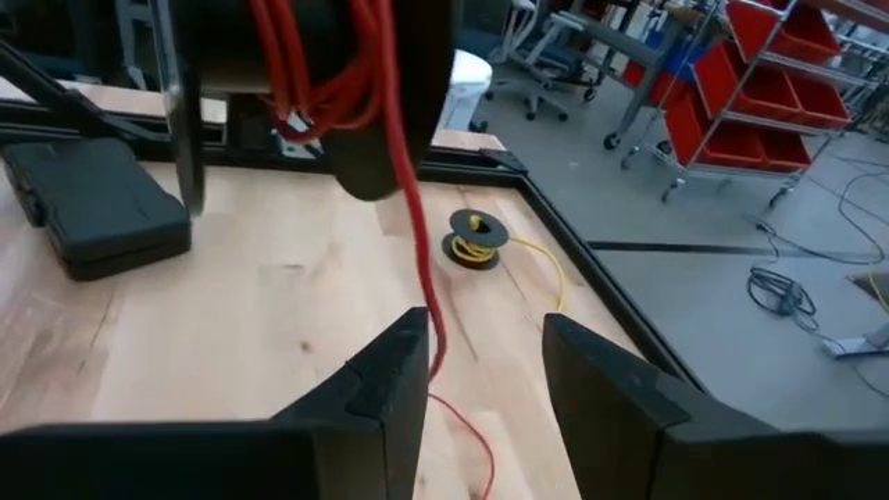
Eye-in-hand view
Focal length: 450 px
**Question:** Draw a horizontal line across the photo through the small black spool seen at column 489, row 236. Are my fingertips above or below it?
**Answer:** below

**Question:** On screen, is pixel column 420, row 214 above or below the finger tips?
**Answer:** above

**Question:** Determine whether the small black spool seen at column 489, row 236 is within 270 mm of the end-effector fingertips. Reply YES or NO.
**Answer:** NO

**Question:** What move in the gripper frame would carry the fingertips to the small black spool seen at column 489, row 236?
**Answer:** 35 mm to the right, then 99 mm down, then 366 mm forward

